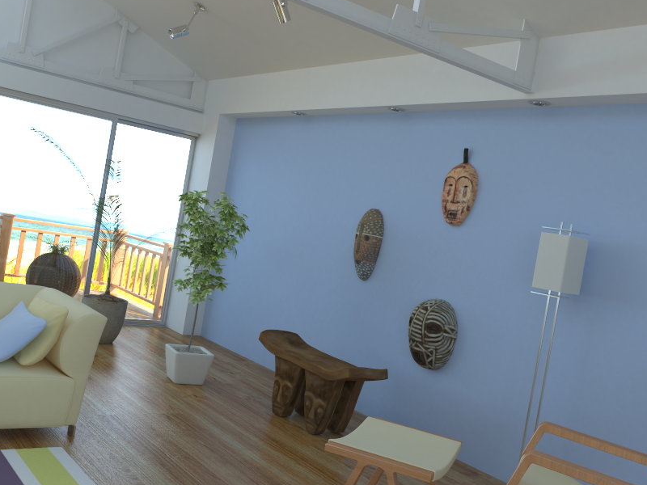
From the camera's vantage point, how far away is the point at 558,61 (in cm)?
403

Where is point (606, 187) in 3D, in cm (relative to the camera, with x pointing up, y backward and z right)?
(29, -393, 153)

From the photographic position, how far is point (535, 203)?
14.0 feet

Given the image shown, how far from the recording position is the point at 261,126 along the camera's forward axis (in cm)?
671

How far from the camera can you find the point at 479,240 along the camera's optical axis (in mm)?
4560

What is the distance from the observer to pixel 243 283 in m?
6.64

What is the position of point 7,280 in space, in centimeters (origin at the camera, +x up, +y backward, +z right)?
(-34, -629, -282)

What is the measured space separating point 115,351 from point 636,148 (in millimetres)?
4095

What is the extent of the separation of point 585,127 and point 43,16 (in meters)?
4.70

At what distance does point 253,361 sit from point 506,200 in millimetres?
2891

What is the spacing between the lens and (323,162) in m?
5.90

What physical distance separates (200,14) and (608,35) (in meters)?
3.35

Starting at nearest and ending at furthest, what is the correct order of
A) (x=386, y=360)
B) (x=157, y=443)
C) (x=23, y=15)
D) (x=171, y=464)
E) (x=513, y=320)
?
(x=171, y=464) < (x=157, y=443) < (x=513, y=320) < (x=386, y=360) < (x=23, y=15)

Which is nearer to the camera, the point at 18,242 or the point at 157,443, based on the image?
the point at 157,443

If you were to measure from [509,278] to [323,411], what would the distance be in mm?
1376

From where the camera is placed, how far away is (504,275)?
4.38 m

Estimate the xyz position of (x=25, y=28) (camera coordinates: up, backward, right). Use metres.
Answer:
(1.86, -6.09, -2.58)

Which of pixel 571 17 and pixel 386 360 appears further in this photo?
pixel 386 360

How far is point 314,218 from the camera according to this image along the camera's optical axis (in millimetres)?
5914

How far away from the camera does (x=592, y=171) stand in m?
4.01

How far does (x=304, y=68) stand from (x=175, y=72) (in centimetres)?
175

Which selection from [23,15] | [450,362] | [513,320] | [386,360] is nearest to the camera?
[513,320]
